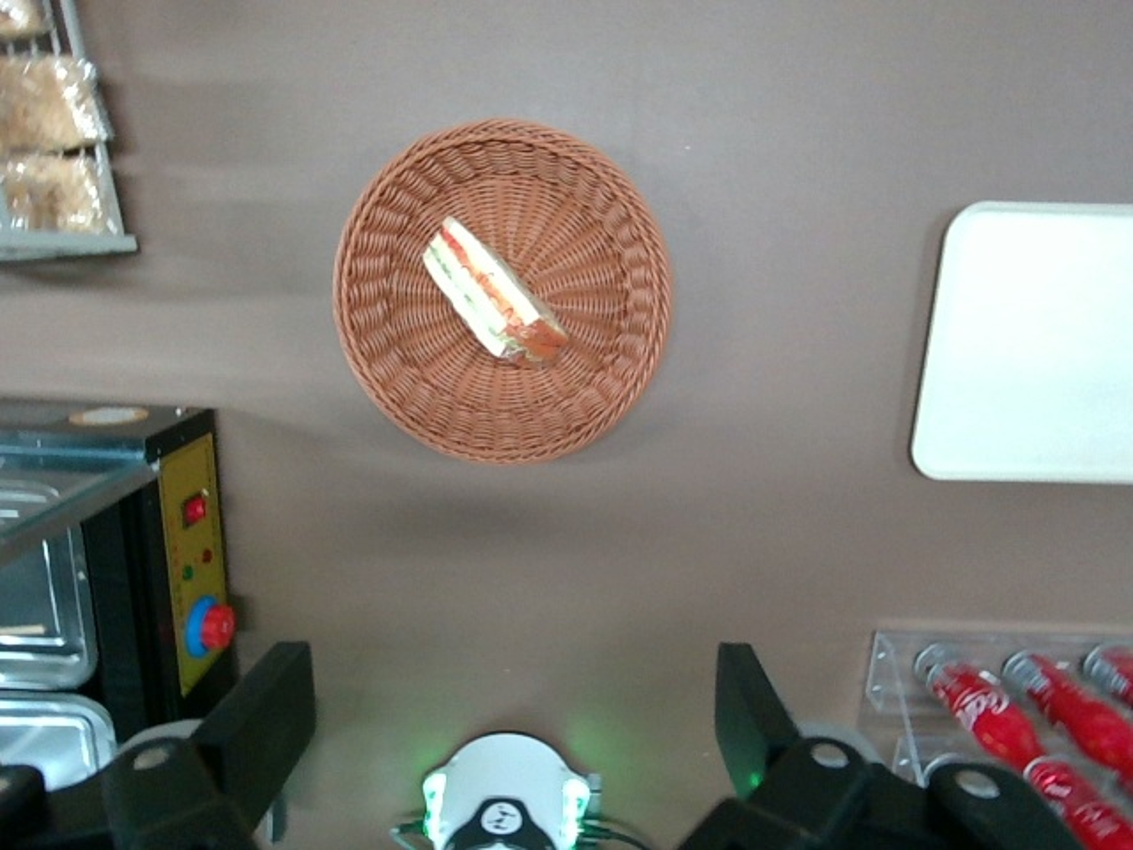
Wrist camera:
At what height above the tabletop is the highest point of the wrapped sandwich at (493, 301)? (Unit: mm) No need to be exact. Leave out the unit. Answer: 130
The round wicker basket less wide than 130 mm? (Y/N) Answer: N.
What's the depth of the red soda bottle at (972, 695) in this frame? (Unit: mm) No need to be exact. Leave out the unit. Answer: 678
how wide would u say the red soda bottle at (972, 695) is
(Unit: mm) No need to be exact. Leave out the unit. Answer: 54
